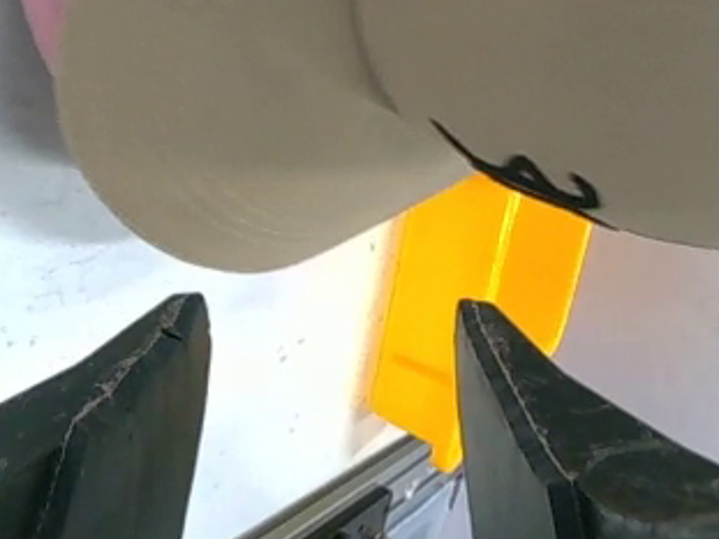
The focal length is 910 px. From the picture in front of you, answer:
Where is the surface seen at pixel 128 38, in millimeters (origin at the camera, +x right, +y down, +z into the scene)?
(-47, -47, 181)

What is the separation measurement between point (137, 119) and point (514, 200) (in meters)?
0.320

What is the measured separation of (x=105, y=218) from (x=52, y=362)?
0.163 feet

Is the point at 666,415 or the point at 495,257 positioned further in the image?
the point at 666,415

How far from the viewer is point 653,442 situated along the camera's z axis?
8.8 cm

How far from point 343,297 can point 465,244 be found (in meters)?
0.077

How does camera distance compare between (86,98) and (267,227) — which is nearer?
(86,98)

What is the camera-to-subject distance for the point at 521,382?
0.105 metres

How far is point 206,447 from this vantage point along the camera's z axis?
0.410m

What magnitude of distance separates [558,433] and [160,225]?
6.11 inches

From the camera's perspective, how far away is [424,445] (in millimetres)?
719

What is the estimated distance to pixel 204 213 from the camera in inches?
8.98

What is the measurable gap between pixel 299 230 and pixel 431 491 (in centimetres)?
56.9

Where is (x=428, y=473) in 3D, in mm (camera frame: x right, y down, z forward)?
(57, 166, 757)

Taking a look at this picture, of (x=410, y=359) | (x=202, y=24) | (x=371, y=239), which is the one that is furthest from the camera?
(x=410, y=359)

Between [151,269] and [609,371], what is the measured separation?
0.546m

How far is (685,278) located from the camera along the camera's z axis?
29.57 inches

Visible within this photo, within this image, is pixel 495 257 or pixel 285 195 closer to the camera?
pixel 285 195

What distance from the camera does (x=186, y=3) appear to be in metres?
0.177

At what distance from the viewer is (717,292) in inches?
29.24

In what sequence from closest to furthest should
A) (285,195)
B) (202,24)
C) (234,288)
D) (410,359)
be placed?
(202,24), (285,195), (234,288), (410,359)

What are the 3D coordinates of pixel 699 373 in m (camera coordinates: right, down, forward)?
(0.282, 0.086, 0.756)

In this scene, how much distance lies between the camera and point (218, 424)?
412 mm
